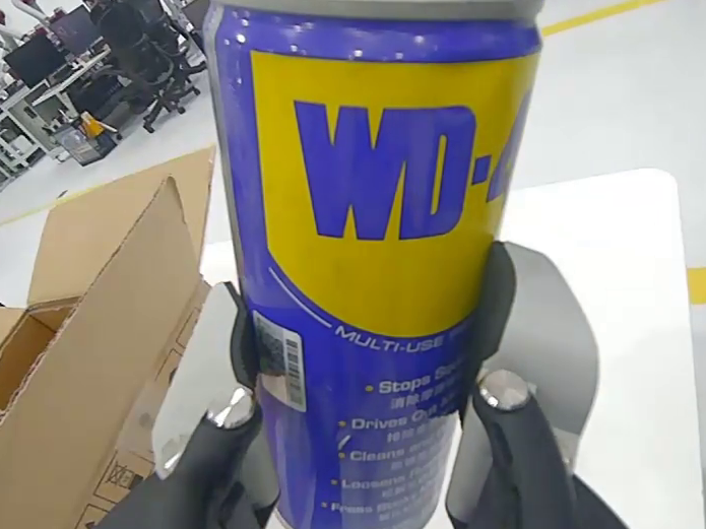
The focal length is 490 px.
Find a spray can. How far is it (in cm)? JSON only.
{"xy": [375, 55], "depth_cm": 6.7}
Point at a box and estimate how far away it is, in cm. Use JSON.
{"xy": [17, 435], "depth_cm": 21.7}
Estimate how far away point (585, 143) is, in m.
1.53
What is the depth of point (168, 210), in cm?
29.8
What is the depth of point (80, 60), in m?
4.01
